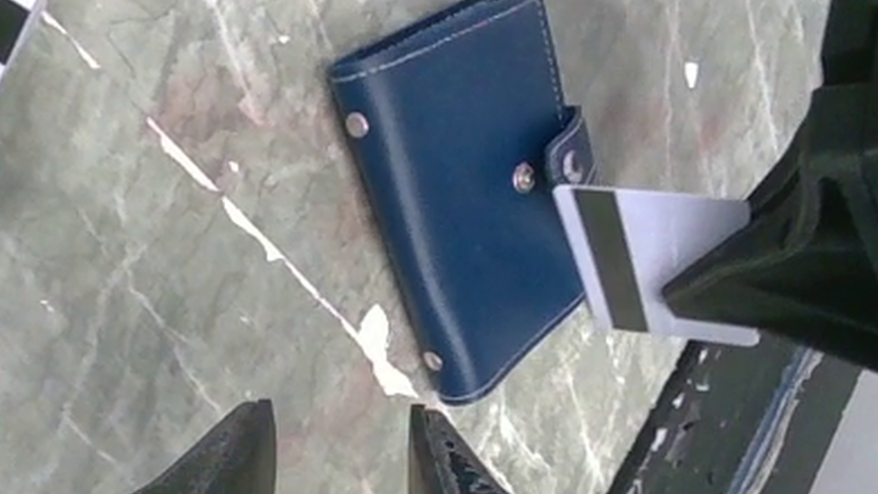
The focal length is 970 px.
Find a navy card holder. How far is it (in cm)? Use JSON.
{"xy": [463, 126], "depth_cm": 27.4}
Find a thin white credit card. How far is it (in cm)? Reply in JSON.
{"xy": [643, 234], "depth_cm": 28.7}
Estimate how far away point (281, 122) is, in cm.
25.4
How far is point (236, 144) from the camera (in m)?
0.247
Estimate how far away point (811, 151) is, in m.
0.197
